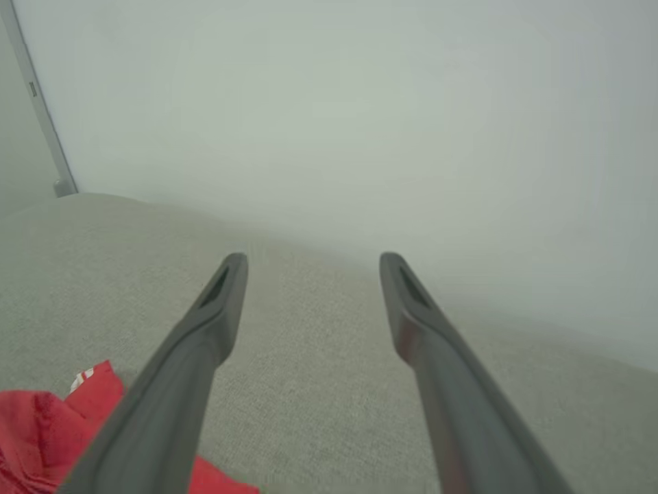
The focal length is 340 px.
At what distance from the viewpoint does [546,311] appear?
574 mm

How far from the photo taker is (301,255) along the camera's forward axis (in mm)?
513

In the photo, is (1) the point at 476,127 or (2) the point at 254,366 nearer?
(2) the point at 254,366

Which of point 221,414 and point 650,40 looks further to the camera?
point 650,40

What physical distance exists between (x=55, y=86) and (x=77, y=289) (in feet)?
2.510

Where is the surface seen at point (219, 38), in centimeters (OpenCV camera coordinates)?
(-19.5, -37.1, 57.8)

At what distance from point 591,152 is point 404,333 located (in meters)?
0.509

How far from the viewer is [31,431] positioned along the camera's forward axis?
0.228m

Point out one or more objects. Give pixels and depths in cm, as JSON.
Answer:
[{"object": "garment", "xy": [24, 438], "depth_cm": 22.2}]

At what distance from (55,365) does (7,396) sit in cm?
8.4

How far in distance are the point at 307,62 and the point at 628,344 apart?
2.249 ft

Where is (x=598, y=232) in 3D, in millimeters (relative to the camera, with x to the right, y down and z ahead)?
(384, -21, 488)

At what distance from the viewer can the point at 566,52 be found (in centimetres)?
41.0

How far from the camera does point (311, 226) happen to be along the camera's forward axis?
0.688 m

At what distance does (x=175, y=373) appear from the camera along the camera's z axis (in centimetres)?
6.6

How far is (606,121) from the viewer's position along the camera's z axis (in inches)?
16.76

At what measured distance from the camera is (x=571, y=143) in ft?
1.483
